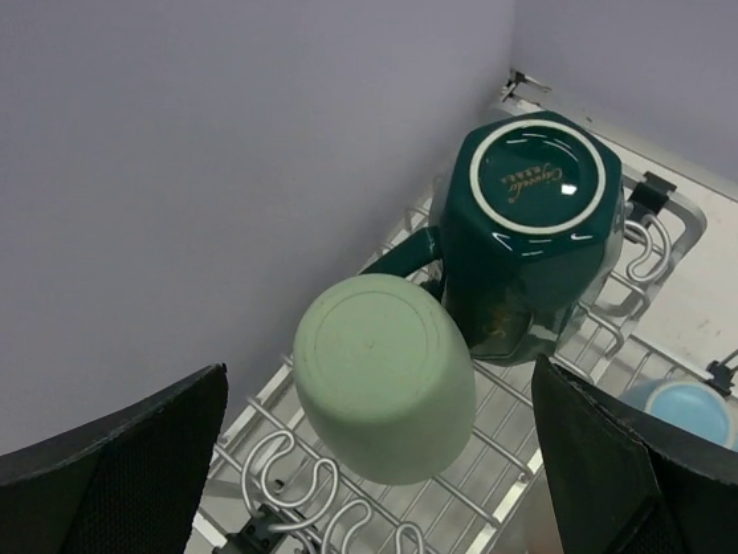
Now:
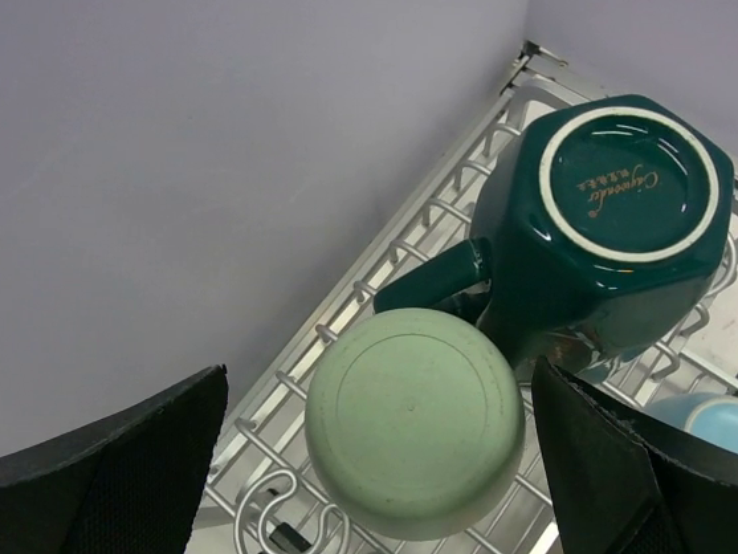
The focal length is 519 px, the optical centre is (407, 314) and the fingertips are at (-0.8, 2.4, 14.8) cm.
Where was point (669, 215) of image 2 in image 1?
[570, 198]
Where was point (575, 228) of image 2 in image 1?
[497, 211]
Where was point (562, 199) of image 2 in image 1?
[487, 190]
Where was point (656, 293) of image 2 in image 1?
[563, 259]
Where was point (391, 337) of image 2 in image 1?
[357, 294]
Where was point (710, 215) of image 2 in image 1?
[598, 197]
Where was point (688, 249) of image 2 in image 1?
[582, 223]
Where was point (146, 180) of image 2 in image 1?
[172, 192]
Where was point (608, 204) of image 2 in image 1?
[524, 193]
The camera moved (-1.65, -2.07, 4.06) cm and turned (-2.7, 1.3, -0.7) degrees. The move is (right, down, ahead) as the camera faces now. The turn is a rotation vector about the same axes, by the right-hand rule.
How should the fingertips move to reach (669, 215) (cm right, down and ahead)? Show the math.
Same point in image 1: (570, 198)
Lens distortion: small
Without the rotation = (570, 198) rotated by (2.7, -1.3, 0.7) degrees = (561, 175)
Disparity in x = 561 − 669 = -108 px
Pixels from centre = 561 − 407 = 154 px
Depth = (focal length × move right − pixels from centre × move ahead) / disparity = (519 × (-1.65) − 154 × 4.06) / (-108) = (-856.35 − 625.24) / (-108) = -1481.59 / (-108) = 13.7 cm
Right of the camera = (x − centre x) × depth / focal length = (669 − 407) × 13.7 / 519 = 6.9 cm
Down from the camera = (y − centre y) × depth / focal length = (215 − 314) × 13.7 / 519 = -2.6 cm
From the fingertips = (right, down, depth) − fingertips = (6.9, -2.6, 13.7) − (-0.8, 2.4, 14.8) = (7.7, -5.0, -1.1) cm
Between the fingers? no
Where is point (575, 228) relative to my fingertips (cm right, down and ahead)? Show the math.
Same point in image 1: (497, 211)
Lens distortion: small
Without the rotation = (497, 211) rotated by (2.7, -1.3, 0.7) degrees = (487, 187)
Disparity in x = 487 − 575 = -88 px
Pixels from centre = 487 − 407 = 80 px
Depth = (focal length × move right − pixels from centre × move ahead) / disparity = (519 × (-1.65) − 80 × 4.06) / (-88) = (-856.35 − 324.8) / (-88) = -1181.15 / (-88) = 13.4 cm
Right of the camera = (x − centre x) × depth / focal length = (575 − 407) × 13.4 / 519 = 4.3 cm
Down from the camera = (y − centre y) × depth / focal length = (228 − 314) × 13.4 / 519 = -2.2 cm
From the fingertips = (right, down, depth) − fingertips = (4.3, -2.2, 13.4) − (-0.8, 2.4, 14.8) = (5.1, -4.6, -1.4) cm
Between the fingers? no
